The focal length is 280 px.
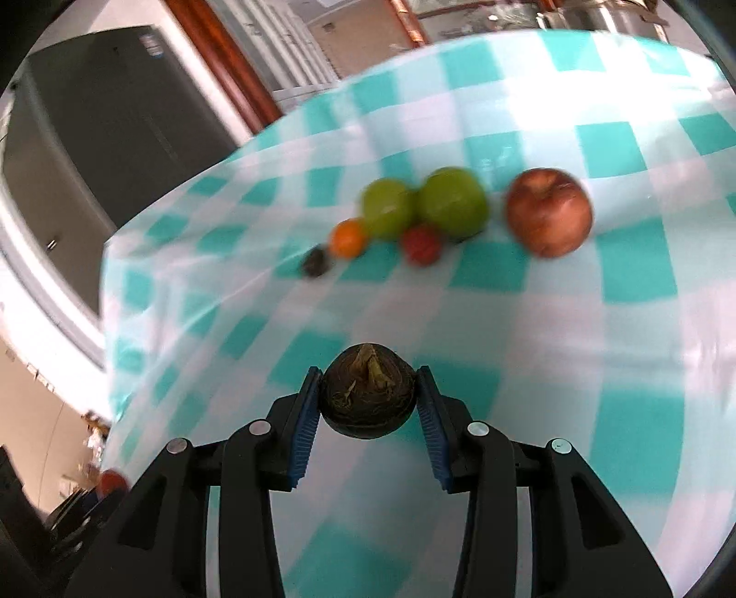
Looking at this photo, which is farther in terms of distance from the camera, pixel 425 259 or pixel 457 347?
pixel 425 259

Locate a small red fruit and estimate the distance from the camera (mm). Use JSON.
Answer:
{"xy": [421, 246], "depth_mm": 221}

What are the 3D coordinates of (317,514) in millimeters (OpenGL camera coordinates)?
(-29, -116, -126)

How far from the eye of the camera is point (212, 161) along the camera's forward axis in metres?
0.889

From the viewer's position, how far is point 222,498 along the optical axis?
0.048 metres

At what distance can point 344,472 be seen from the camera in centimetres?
14.1

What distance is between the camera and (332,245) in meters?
0.282

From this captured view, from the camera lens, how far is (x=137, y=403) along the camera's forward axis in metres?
0.307

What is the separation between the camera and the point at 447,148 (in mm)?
242

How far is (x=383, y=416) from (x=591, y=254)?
6.99 inches

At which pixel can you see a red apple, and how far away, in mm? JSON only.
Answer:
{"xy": [549, 212], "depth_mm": 141}

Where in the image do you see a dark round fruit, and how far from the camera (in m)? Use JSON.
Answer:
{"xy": [368, 398], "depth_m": 0.103}

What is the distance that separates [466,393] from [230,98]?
1328mm

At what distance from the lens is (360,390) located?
0.343 ft

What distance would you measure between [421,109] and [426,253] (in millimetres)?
163

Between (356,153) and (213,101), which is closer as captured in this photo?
(356,153)

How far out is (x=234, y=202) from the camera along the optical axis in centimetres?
37.8

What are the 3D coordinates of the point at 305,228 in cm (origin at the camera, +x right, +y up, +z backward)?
(-8.2, 9.9, -34.7)

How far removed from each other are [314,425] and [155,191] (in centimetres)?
91.4
